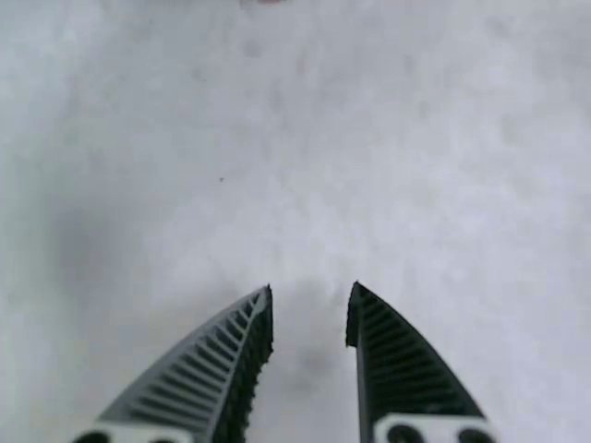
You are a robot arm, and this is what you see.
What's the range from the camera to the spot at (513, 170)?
Its depth is about 5 inches.

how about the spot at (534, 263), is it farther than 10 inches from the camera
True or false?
false

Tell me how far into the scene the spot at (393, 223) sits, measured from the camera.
Estimated at 6 inches.

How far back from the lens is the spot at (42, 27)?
It's roughly 7 inches from the lens.

